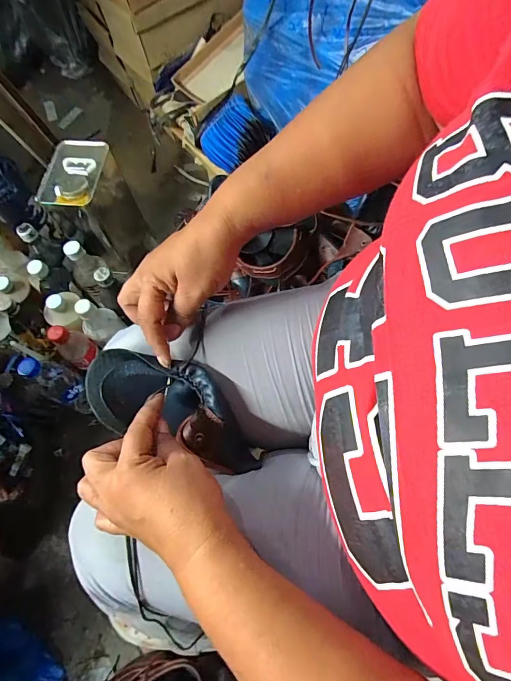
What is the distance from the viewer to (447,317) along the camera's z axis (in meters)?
0.16

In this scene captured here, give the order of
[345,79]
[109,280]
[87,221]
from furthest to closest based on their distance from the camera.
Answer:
[87,221], [109,280], [345,79]

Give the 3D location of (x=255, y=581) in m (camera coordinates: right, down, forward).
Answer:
(0.000, 0.147, 0.231)

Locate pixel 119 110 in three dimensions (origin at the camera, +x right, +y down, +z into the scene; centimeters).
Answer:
(-36.6, -62.0, 107.8)

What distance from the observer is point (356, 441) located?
0.726 ft

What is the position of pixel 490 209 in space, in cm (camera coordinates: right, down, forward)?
(9.4, -5.2, 15.3)

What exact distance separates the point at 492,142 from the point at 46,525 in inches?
33.14

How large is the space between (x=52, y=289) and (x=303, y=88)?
1.899 feet

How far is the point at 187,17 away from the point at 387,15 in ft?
1.94

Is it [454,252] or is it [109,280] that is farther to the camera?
[109,280]

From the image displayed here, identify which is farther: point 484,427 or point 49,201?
point 49,201

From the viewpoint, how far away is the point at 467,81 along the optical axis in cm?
23.5

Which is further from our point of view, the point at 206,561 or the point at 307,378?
the point at 307,378

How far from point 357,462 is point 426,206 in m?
0.14

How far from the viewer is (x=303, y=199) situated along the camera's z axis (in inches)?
12.43

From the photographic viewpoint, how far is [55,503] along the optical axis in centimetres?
73.4

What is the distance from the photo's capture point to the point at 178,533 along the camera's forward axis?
0.816 feet

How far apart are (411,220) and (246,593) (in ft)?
0.74

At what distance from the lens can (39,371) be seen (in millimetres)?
642

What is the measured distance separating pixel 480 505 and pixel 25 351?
75.3 centimetres

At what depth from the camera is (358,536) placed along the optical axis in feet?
0.73

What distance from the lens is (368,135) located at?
11.52 inches

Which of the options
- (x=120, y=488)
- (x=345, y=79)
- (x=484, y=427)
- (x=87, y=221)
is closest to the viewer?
(x=484, y=427)
